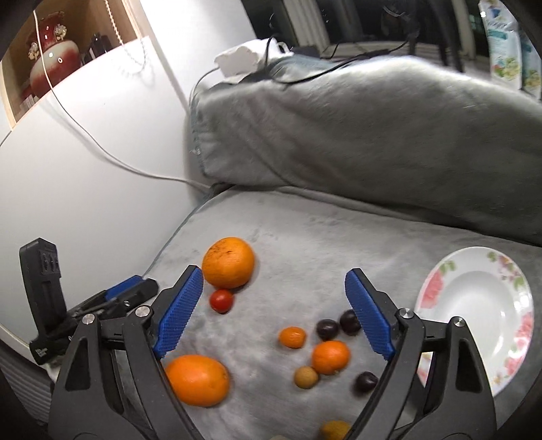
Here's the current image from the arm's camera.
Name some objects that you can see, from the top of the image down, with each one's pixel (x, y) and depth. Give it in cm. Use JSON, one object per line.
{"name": "orange fruit", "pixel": [229, 263], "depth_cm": 24.5}
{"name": "red cherry tomato", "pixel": [221, 301], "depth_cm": 24.1}
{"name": "dark purple grape", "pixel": [349, 323], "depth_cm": 17.8}
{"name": "dark purple grape", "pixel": [327, 329], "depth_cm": 18.1}
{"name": "orange fruit", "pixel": [292, 337], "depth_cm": 18.7}
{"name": "orange fruit", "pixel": [329, 357], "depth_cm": 14.9}
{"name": "yellow fruit", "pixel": [305, 377], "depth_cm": 14.8}

